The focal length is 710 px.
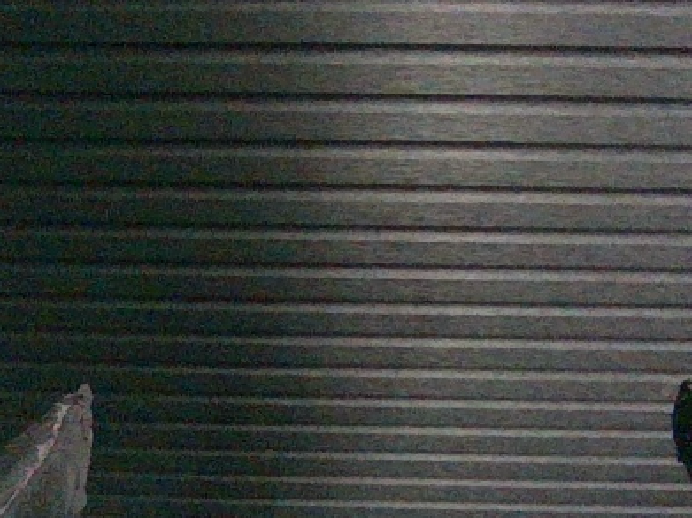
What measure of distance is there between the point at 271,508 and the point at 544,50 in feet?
1.041

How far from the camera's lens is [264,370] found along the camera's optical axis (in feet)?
1.378

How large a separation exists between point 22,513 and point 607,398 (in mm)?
401

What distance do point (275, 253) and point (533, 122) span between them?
142mm

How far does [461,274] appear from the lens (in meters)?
0.382

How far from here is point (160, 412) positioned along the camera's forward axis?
0.432 m

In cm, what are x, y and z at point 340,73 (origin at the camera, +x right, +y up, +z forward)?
(-0.3, 8.3, 32.1)

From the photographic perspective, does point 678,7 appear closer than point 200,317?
Yes

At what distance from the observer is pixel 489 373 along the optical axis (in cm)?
42.2

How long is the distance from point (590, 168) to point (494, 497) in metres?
0.230

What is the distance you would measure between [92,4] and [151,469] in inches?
11.25

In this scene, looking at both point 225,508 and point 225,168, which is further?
point 225,508

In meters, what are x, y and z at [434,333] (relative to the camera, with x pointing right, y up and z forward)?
(0.049, -0.042, 0.403)

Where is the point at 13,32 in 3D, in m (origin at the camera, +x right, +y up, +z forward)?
(-0.147, 0.100, 0.308)

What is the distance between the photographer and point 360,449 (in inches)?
17.81

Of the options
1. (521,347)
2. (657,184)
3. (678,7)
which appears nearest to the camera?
(678,7)

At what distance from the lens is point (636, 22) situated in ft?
1.023

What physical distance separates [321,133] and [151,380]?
0.188 m

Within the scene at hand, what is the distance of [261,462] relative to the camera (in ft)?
1.482

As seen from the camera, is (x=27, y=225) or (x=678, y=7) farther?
(x=27, y=225)

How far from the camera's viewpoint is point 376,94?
1.078 feet

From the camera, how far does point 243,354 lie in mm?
412

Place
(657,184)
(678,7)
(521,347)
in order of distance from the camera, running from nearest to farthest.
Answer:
(678,7) < (657,184) < (521,347)
